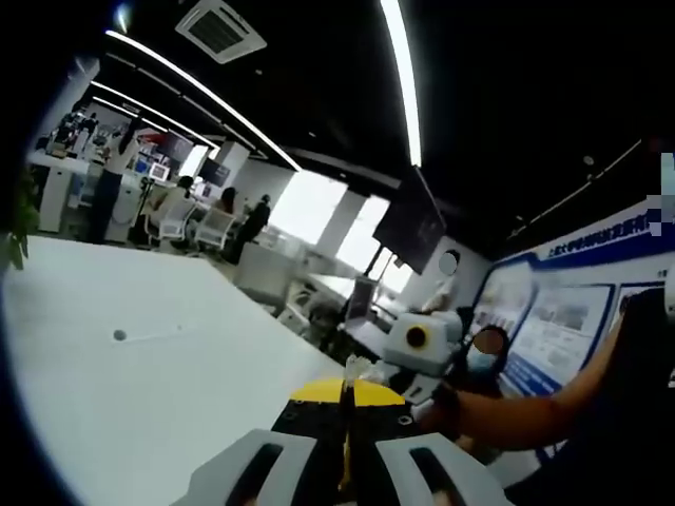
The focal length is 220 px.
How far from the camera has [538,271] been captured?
6.317 feet

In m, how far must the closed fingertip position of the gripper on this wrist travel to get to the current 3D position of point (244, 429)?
0.419

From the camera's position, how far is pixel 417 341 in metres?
0.228

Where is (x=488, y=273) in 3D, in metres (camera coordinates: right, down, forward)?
(2.791, -0.029, 3.855)

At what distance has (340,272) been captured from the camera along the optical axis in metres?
4.735

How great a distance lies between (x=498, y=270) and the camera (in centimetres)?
337.8

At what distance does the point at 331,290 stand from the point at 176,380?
6.373ft

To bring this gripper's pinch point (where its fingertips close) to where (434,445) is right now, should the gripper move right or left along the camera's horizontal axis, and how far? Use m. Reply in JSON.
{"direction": "right", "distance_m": 0.028}

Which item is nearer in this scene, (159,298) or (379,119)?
(159,298)

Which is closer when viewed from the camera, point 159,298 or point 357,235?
point 159,298

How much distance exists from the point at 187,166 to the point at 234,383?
7314mm

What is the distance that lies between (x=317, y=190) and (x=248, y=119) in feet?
8.365

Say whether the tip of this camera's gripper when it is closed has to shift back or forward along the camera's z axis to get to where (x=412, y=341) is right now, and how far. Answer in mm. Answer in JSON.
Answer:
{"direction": "forward", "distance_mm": 105}

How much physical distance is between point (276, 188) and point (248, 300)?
5.298m

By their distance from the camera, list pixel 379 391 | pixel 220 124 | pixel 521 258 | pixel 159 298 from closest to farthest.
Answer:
pixel 379 391, pixel 159 298, pixel 521 258, pixel 220 124

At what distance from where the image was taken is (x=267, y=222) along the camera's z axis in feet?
12.521

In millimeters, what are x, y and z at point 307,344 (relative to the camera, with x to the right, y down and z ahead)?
(-175, 290, 895)

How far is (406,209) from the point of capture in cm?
89.4

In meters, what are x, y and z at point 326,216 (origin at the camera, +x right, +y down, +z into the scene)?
(-0.540, -1.379, 5.151)

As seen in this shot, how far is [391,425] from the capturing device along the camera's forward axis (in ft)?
0.205

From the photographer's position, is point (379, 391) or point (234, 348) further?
point (234, 348)

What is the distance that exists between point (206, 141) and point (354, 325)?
716.6 centimetres

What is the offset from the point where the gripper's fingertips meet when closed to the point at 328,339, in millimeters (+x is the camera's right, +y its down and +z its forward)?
(-98, 265, 930)

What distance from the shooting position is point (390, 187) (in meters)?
4.080

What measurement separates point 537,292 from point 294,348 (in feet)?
7.967

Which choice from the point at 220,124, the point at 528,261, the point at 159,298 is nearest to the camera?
the point at 159,298

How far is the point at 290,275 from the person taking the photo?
1667 millimetres
